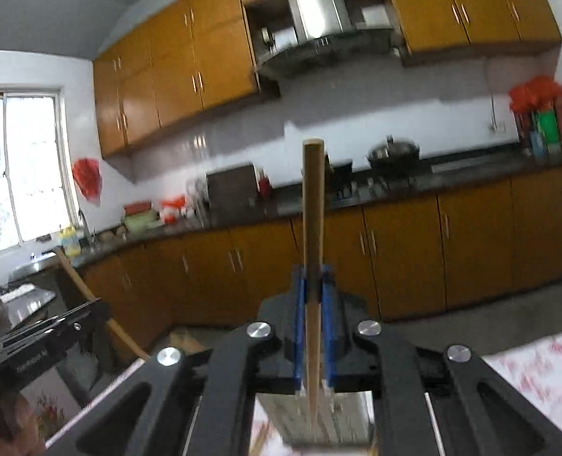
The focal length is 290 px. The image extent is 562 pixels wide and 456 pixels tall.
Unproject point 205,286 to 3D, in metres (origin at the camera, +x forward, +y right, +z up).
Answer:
(1.872, -0.506, -0.391)

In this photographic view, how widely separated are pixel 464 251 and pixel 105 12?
3.271m

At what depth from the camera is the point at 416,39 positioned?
1.230 meters

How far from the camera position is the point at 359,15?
159.0 centimetres

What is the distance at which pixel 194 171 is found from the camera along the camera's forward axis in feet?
7.728

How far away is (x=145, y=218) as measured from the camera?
234.5cm

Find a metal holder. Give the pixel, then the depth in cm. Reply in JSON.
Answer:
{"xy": [329, 424], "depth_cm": 31.0}

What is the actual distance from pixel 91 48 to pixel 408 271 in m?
3.255

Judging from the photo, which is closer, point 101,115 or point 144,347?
point 144,347

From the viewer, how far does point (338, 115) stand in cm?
185.3

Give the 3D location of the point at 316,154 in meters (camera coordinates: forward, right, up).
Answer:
(0.087, 0.011, 0.023)

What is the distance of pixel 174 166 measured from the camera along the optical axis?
242.3 centimetres

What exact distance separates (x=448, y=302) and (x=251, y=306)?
1.179 meters

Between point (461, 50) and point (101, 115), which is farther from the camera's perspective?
point (101, 115)

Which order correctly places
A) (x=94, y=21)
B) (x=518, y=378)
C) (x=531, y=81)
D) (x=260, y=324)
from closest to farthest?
(x=260, y=324) → (x=518, y=378) → (x=531, y=81) → (x=94, y=21)

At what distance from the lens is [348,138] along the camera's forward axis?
1873mm

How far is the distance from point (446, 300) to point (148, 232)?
2092 mm

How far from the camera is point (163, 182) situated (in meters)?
2.504
